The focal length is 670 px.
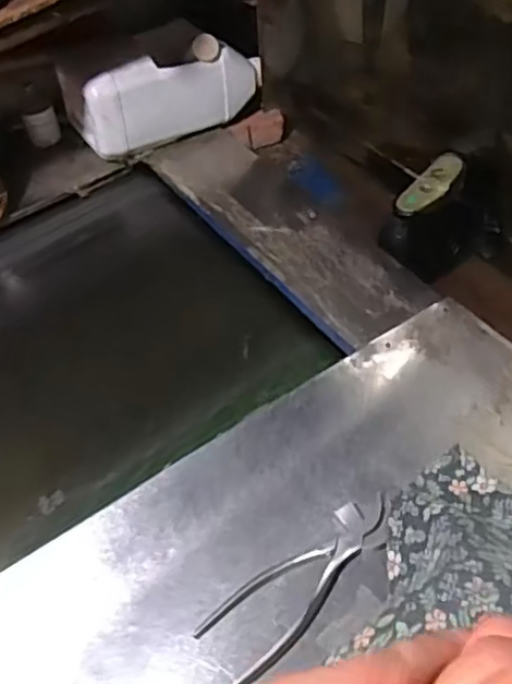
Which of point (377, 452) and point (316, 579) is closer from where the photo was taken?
point (316, 579)

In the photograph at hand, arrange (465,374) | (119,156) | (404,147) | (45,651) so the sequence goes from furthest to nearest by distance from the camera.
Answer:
(404,147) → (119,156) → (465,374) → (45,651)

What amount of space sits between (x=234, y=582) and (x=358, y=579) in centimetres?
10.4

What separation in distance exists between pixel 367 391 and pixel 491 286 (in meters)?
0.277

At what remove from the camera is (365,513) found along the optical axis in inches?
23.60

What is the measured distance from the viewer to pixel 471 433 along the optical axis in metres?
0.644

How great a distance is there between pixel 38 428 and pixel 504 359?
0.500 m

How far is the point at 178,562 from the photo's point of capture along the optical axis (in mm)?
587

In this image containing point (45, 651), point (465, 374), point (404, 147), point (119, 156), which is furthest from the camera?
point (404, 147)

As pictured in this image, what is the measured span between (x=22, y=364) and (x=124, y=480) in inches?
8.08

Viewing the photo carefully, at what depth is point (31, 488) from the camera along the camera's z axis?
70.4 centimetres

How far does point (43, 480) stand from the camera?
70.6 cm

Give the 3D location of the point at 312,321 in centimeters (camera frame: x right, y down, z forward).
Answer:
(6.3, -2.4, 75.1)

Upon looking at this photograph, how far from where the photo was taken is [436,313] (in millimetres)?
727

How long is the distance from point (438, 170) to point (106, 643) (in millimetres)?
627

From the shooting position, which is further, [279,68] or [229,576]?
[279,68]

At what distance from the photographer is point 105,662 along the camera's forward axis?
1.766ft

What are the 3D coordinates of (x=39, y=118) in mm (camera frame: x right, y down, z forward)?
(-333, -344, 999)

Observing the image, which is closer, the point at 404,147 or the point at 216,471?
the point at 216,471

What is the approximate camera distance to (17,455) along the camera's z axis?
2.370ft

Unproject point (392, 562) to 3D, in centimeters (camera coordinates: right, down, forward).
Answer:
(11.1, 17.9, 56.2)

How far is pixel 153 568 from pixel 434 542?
0.774 feet

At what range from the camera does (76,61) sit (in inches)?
38.72
